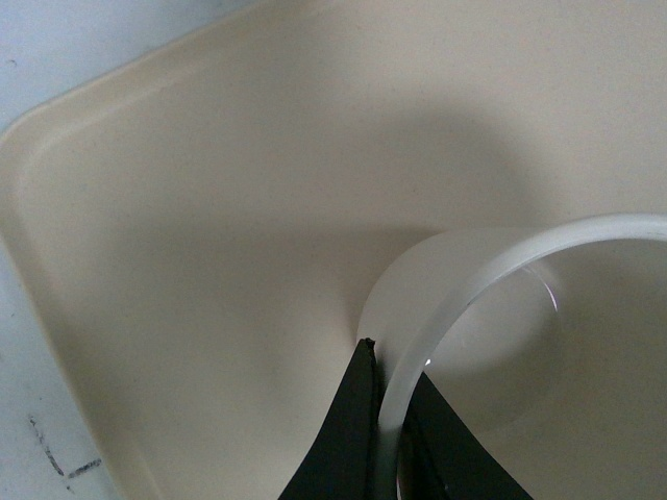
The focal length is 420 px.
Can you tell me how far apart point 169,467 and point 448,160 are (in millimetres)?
164

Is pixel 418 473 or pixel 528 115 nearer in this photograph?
pixel 418 473

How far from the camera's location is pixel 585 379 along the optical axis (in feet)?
0.478

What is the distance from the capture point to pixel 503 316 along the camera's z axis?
0.158 metres

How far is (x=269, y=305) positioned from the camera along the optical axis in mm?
165

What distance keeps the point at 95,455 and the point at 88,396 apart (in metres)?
0.024

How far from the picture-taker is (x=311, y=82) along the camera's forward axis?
0.552ft

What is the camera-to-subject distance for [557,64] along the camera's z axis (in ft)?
0.556

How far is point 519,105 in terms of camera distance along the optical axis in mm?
169

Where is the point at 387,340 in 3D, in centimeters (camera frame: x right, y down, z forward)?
(1.2, 1.9, 9.4)

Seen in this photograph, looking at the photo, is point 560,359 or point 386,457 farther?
point 560,359

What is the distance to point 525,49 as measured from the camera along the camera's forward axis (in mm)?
170

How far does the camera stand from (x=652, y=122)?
168mm

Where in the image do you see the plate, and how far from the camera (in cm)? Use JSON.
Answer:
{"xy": [210, 230], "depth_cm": 16.6}

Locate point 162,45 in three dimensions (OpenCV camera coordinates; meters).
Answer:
(-0.068, -0.084, 0.164)

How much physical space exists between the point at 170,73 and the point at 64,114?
1.76 inches

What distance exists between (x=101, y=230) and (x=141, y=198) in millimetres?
20
